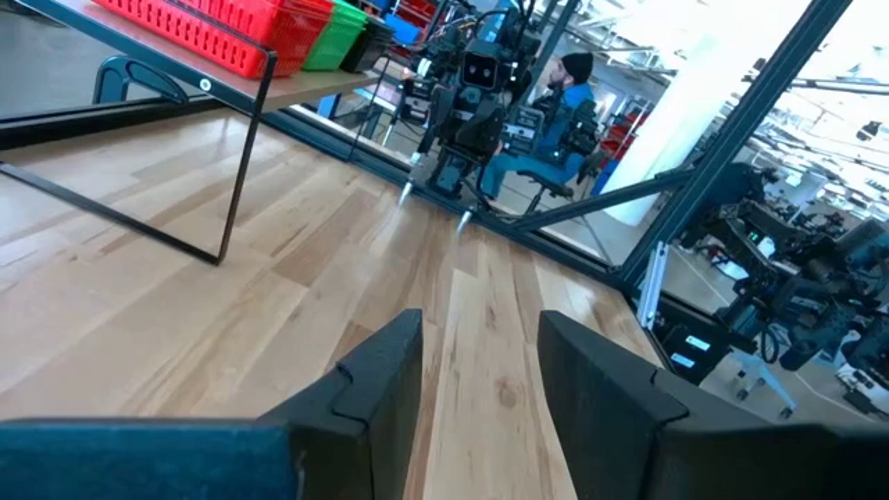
Is the gripper going to be short of the red basket located at [282, 22] even after moving 100 mm in the direction it points? Yes or no?
=> Yes.
What left/right and up/down correction puts the red basket located at [282, 22] dead ahead of the jaws? (in mm) A rough figure will do. Reply in plain English.
=> 128 mm to the left and 102 mm up in the gripper's own frame.
